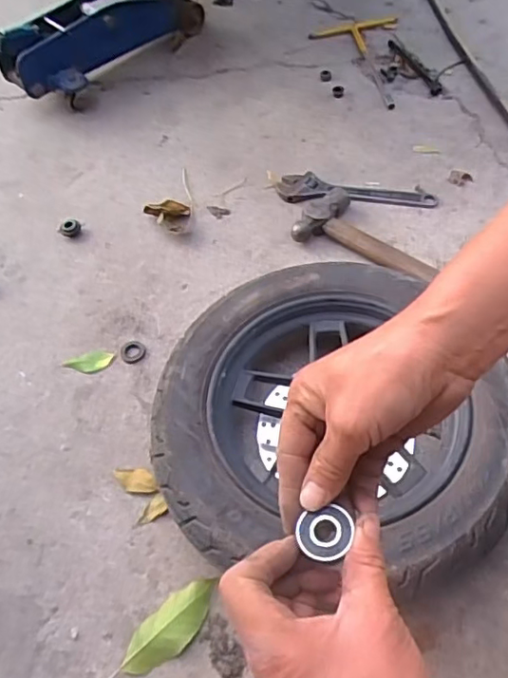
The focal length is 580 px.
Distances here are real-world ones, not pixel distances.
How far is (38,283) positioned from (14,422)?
212 millimetres

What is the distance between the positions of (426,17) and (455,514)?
988 mm

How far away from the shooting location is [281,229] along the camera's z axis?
2.758 ft

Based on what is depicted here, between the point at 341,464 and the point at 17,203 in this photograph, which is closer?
the point at 341,464

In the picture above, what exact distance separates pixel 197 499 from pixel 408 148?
2.159 feet

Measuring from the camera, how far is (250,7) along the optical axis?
1142 millimetres

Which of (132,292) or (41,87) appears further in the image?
(41,87)

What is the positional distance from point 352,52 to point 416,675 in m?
1.054

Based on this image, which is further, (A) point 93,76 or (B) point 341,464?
(A) point 93,76

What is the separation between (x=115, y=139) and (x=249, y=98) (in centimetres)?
24.0

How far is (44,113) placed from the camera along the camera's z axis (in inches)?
40.22

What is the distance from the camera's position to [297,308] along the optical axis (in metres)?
0.668

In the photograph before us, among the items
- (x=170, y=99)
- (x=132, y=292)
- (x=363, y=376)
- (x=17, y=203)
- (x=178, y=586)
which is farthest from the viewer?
(x=170, y=99)

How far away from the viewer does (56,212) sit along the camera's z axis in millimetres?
899

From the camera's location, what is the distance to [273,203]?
2.853ft

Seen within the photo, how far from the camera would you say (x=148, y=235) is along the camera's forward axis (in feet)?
2.774

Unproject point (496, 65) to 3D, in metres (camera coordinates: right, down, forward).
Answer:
(0.430, -0.484, 0.987)

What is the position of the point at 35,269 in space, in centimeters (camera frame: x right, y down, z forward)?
(-31.0, -10.0, 83.7)

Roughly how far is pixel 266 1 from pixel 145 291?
2.405 feet

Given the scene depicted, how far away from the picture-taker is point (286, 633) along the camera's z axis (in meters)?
0.268

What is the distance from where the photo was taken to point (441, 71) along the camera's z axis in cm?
100.5

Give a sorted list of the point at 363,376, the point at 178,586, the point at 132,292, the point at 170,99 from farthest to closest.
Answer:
1. the point at 170,99
2. the point at 132,292
3. the point at 178,586
4. the point at 363,376

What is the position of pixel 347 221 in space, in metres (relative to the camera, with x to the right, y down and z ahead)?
(0.132, -0.167, 0.807)
